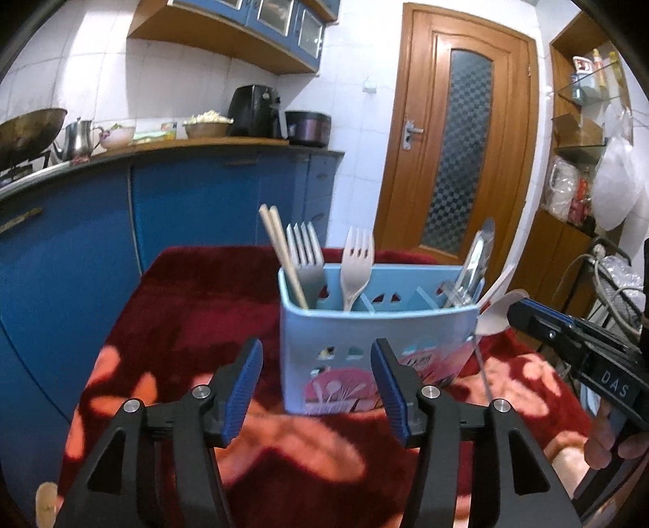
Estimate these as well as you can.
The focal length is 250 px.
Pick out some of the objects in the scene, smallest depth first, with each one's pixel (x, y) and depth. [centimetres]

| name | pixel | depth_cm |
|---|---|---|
| blue plastic utensil holder | [325, 367] | 16.0 |
| wooden chopsticks | [271, 219] | 16.5 |
| metal fork | [305, 251] | 18.7 |
| metal fork | [357, 259] | 19.4 |
| metal tongs | [463, 292] | 21.9 |
| brown bowl | [198, 130] | 72.0 |
| black air fryer | [254, 109] | 88.0 |
| rice cooker | [304, 128] | 115.0 |

